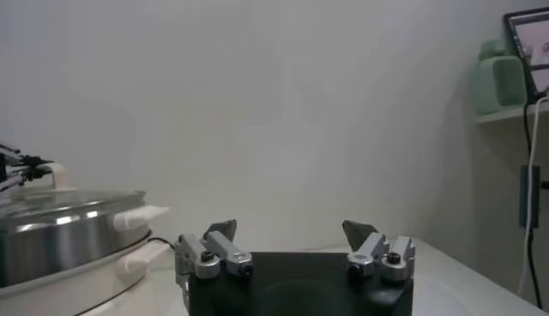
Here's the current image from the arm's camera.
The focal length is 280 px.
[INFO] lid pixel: (60, 209)
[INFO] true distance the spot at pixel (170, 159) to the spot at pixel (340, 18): 23.0 inches.
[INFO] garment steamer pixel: Garment steamer not visible.
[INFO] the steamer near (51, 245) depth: 12.5 inches.
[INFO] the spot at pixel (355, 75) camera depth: 29.4 inches.
